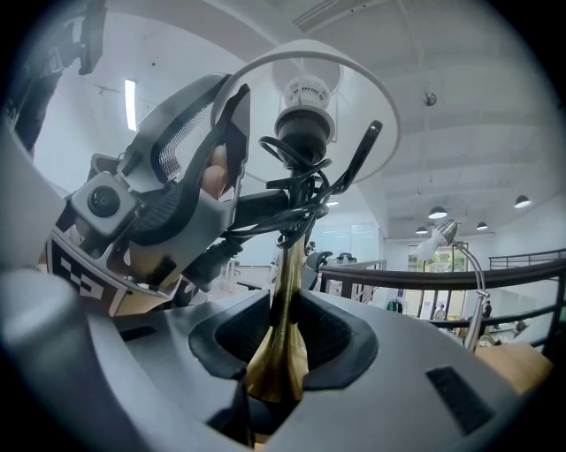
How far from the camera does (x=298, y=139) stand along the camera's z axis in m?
0.115

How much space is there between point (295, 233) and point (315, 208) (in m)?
0.025

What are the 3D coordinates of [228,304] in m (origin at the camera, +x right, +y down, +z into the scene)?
(-0.036, 0.052, 0.077)

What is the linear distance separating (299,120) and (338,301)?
16.7 cm

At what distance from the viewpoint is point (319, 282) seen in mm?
806

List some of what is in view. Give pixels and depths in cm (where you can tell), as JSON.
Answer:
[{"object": "brass stem", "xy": [281, 336], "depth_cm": 9.5}, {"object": "shade", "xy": [354, 98]}]

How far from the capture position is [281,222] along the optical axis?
0.102 meters

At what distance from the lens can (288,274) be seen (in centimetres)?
10.2

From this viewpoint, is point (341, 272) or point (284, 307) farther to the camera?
point (341, 272)

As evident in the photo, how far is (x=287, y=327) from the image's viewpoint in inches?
3.78

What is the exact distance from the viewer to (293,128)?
11.7 centimetres

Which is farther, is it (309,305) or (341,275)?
(341,275)

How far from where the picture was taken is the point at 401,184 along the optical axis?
326.7 cm

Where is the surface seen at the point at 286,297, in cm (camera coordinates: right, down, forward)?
(0.2, 5.8, 9.9)

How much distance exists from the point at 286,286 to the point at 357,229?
5.311 m

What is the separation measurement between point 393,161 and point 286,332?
4266 mm

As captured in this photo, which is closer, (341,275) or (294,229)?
(294,229)

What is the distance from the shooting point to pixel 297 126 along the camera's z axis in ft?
0.381
